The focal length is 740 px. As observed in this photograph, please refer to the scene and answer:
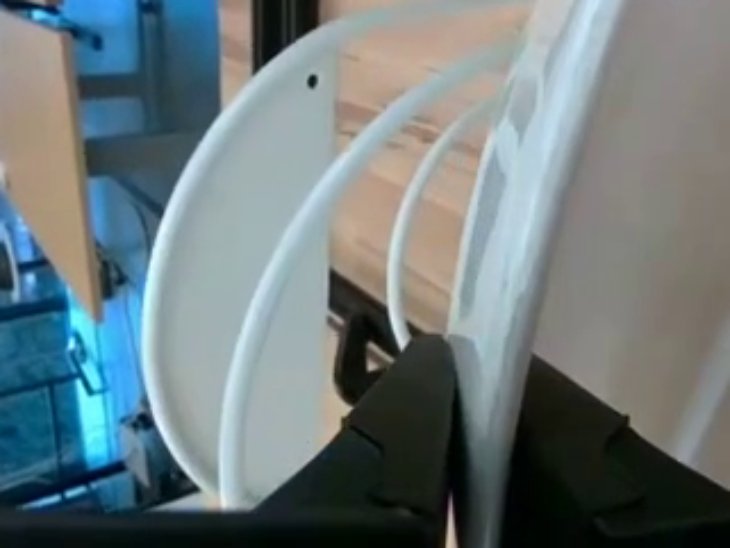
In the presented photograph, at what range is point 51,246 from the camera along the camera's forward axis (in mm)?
2341

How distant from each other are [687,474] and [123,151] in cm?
232.2

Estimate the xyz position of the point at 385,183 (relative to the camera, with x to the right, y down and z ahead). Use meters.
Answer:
(0.015, -0.065, 0.519)

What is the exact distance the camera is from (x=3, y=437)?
4264 mm

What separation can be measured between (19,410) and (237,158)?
4579 mm

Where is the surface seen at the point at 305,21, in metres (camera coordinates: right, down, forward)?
(-0.044, -0.191, 0.550)

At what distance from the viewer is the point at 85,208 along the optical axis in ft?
6.242

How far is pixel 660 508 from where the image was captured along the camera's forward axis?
0.059m

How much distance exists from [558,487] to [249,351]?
164mm

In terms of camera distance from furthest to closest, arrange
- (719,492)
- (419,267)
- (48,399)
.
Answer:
(48,399)
(419,267)
(719,492)

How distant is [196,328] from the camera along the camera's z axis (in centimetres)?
21.6

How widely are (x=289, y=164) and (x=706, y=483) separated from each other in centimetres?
16.9

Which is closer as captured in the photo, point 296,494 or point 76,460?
point 296,494

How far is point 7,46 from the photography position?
89.19 inches

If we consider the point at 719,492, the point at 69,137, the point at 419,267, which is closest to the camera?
the point at 719,492

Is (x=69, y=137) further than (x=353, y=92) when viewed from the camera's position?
Yes

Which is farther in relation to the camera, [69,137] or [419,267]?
[69,137]

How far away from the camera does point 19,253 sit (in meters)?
3.770

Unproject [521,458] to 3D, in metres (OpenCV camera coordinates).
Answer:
(0.016, 0.018, 0.074)

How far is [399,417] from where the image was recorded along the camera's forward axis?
0.077 metres

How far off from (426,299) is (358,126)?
0.136m

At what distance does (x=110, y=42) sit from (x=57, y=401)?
217.3 cm

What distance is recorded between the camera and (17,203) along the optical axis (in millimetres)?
2724
